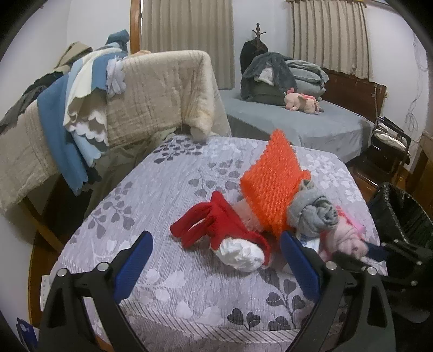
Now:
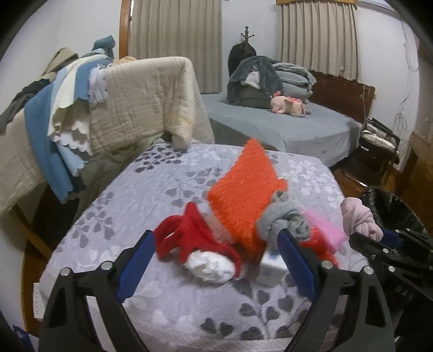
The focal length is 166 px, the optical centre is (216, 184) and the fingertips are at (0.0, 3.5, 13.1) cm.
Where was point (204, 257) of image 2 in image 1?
[237, 244]
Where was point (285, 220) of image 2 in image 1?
[314, 206]
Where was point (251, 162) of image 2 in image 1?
[277, 152]
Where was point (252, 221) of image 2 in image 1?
[281, 208]
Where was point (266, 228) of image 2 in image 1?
[297, 214]
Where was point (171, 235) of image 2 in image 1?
[200, 223]
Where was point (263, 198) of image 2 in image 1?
[290, 187]
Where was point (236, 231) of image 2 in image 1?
[267, 218]
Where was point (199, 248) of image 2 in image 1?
[231, 235]
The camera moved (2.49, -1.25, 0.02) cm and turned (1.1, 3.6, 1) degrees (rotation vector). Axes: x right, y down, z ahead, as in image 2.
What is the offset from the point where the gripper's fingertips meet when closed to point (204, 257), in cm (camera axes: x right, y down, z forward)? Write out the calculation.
Match in image 1: (237, 244)
Lens distortion: small
Without the rotation = (237, 244) rotated by (-1.1, -3.6, -1) degrees = (228, 247)
Parallax in x = 228 − 204 = 24 px
Pixels from centre = 228 − 216 = 12 px
Depth = (focal length × move right − pixels from centre × move ahead) ÷ parallax = (166 × 2.49 − 12 × 0.02) ÷ 24 = (413.34 − 0.24) ÷ 24 = 413.1 ÷ 24 = 17.2 cm
Right of the camera ≈ -1.4 cm
Down from the camera ≈ 8.2 cm
From the fingertips = (right, down, depth) − fingertips = (-1.4, 8.2, 17.2) − (0.0, 3.5, 13.1) = (-1.4, 4.7, 4.1) cm
Between the fingers? no
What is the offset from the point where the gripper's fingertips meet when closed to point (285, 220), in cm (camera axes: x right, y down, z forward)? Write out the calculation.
Match in image 1: (314, 206)
Lens distortion: too large to triangulate
Depth by eye ≈ 16.1 cm
Right of the camera ≈ 7.2 cm
Down from the camera ≈ 3.8 cm
From the fingertips = (right, down, depth) − fingertips = (7.2, 3.8, 16.1) − (0.0, 3.5, 13.1) = (7.2, 0.3, 3.0) cm
Between the fingers? no
